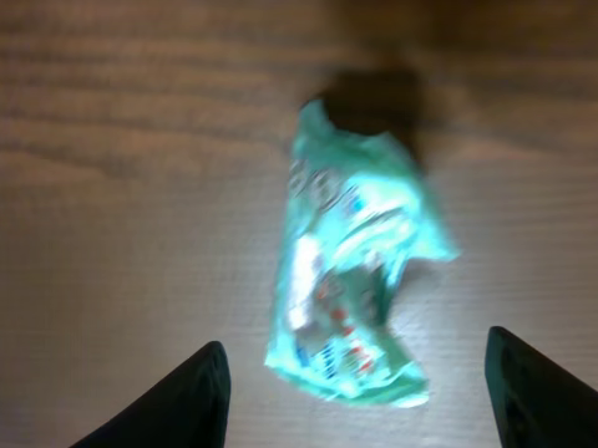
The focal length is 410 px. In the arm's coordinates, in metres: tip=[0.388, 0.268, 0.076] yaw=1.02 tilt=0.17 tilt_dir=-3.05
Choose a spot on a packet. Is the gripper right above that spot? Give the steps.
Packet: pixel (349, 268)
Where the gripper would land: (360, 279)
Error right in the image ≈ -0.004 m
Error up in the image ≈ 0.005 m
Image right, in the arm's axes = (cos(yaw), sin(yaw)) = (cos(1.02), sin(1.02)) = (0.523, 0.852)
Image up, in the arm's axes = (-sin(yaw), cos(yaw)) = (-0.852, 0.523)
Move = error right × image right + error up × image up = -0.004 × (0.523, 0.852) + 0.005 × (-0.852, 0.523) = (-0.006, -0.001) m
Target = tip + move = (0.388, 0.268) + (-0.006, -0.001) = (0.382, 0.267) m
Distance to move = √((-0.006)² + (-0.001)²) = 0.006 m
Lined up (within 0.02 m)? 0.006 < 0.02, so yes
